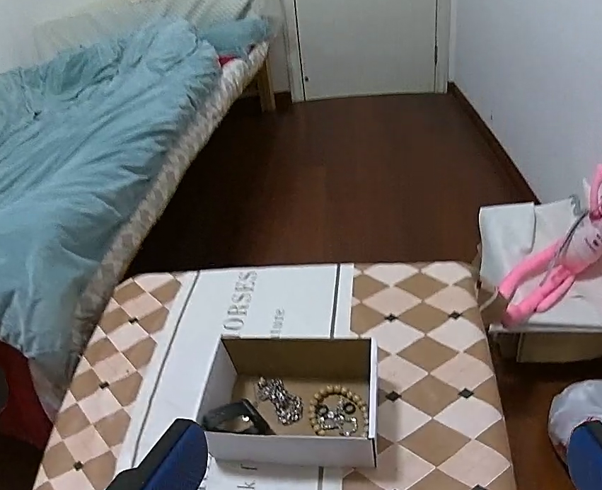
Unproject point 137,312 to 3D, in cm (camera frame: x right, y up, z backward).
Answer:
(-26.0, -9.8, -64.9)

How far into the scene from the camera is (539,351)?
0.841m

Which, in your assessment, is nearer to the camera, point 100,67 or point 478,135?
point 100,67

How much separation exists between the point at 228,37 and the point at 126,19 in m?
0.819

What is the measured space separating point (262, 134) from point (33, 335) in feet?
6.145

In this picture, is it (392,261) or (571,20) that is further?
(392,261)

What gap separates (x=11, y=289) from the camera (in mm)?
566

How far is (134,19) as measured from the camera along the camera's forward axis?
7.006ft

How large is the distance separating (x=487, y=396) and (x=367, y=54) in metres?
2.338

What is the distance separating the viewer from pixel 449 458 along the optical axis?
1.277 ft

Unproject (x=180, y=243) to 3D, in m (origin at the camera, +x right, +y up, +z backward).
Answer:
(-0.448, 0.014, -1.582)

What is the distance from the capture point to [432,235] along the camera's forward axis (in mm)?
1407

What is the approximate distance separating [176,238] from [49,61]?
1.312 metres

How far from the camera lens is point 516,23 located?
1.308m

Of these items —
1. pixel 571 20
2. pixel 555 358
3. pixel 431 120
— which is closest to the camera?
pixel 555 358

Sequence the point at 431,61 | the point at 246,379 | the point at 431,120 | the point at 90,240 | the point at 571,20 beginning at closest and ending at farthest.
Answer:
1. the point at 246,379
2. the point at 90,240
3. the point at 571,20
4. the point at 431,120
5. the point at 431,61

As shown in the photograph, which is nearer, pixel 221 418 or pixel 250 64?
pixel 221 418

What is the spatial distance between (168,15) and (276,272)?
2.103 m

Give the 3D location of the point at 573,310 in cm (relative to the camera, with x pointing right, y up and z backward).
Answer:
(58.6, -13.2, -80.6)

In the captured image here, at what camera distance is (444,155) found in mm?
1839

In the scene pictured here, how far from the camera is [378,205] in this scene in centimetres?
158.9

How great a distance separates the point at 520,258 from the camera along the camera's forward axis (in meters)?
0.963

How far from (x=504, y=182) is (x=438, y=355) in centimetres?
135.7
